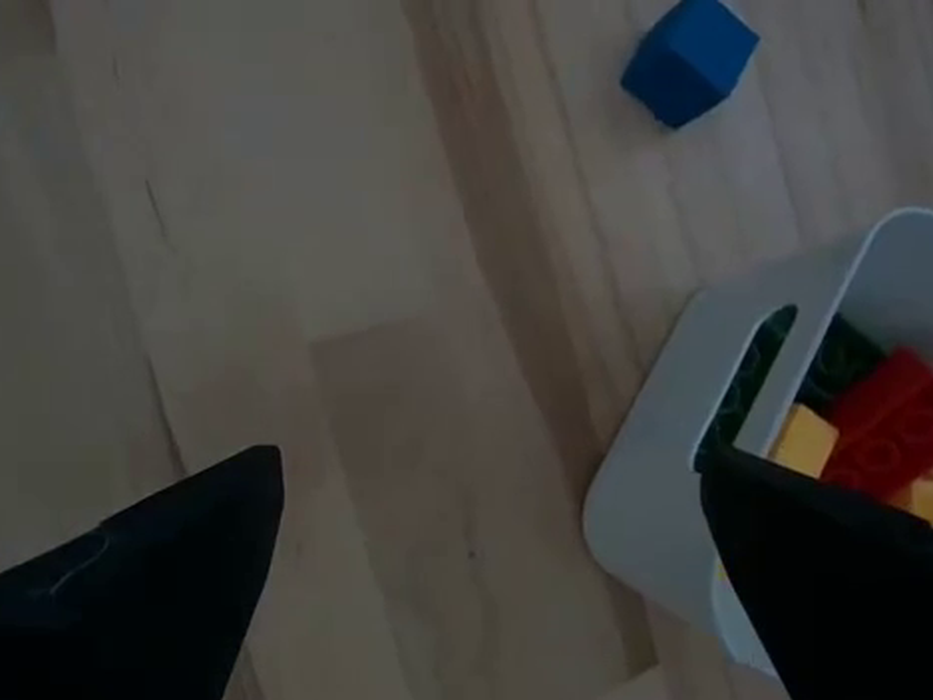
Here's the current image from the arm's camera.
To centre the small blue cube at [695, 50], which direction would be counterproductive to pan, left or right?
Left.
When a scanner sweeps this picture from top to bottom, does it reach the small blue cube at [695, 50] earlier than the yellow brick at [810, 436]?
Yes.
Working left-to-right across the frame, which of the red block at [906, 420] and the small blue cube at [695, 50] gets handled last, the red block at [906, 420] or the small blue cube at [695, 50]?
The red block.
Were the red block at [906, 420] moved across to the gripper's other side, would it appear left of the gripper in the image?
Yes.
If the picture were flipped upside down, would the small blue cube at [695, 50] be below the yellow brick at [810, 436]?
Yes.
